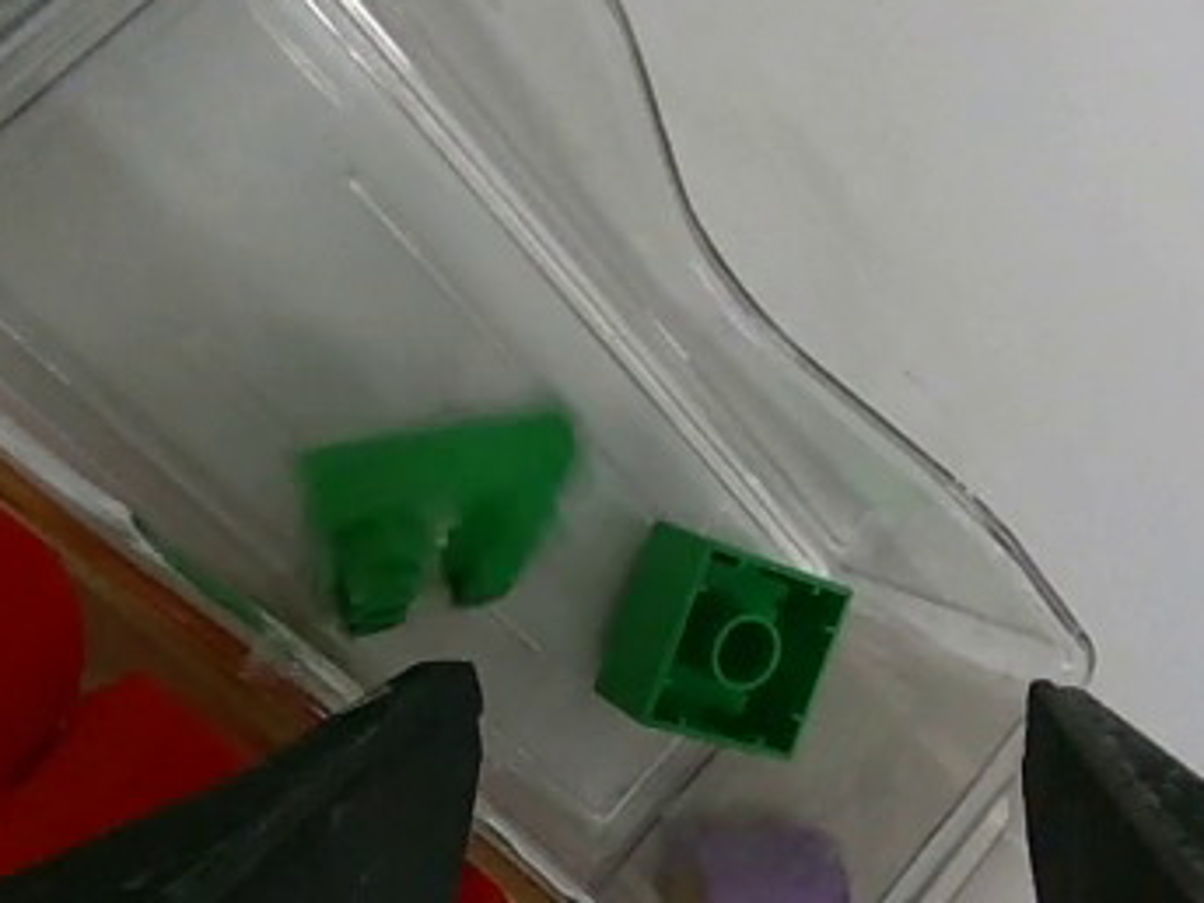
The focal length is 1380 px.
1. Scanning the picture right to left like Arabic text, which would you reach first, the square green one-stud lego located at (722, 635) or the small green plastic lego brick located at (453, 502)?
The square green one-stud lego.
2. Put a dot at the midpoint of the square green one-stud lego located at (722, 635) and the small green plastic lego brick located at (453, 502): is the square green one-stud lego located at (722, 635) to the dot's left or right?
Right.
